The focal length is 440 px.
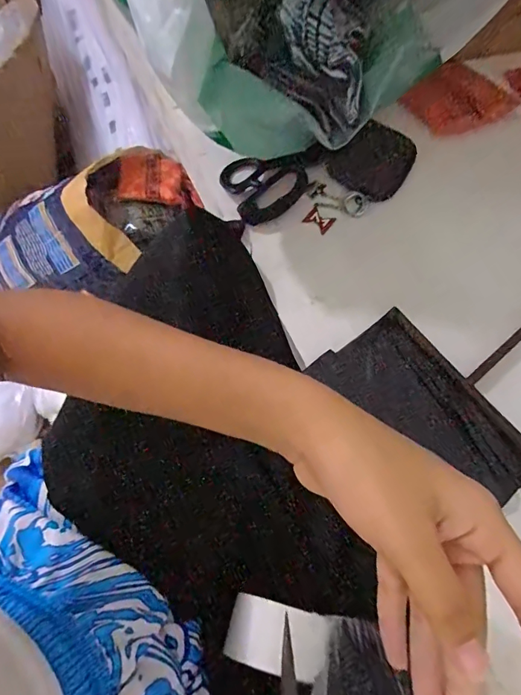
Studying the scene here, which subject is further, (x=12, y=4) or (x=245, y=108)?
(x=12, y=4)

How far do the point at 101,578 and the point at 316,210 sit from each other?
41.7 centimetres

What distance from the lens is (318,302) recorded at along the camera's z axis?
45.9 centimetres

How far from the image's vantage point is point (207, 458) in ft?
1.386

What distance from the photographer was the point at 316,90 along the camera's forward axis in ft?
1.472

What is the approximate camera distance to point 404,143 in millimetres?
510

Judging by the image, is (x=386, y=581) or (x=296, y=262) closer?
(x=386, y=581)

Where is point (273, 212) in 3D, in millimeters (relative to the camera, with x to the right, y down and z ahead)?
(15, -152, 492)

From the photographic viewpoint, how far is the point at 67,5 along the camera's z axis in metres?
1.108

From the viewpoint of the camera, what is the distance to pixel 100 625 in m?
0.312

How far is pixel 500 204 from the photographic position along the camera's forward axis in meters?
0.512

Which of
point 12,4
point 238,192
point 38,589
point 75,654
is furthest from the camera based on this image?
point 12,4

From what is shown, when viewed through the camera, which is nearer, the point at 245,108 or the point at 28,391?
the point at 245,108

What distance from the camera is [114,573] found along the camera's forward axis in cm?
34.3

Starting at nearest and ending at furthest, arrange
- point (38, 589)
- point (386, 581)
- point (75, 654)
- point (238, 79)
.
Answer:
1. point (386, 581)
2. point (75, 654)
3. point (38, 589)
4. point (238, 79)

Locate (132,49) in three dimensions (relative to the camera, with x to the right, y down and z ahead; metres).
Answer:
(-0.299, -0.697, 1.027)

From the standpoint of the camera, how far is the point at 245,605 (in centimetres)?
37.6

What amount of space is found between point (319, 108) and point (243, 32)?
0.104 metres

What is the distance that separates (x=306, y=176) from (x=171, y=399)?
356 mm

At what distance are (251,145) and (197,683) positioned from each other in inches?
19.71

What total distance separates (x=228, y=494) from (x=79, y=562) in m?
0.139

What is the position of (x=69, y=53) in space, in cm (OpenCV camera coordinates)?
(-53.0, -81.2, 121.3)

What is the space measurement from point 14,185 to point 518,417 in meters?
1.334
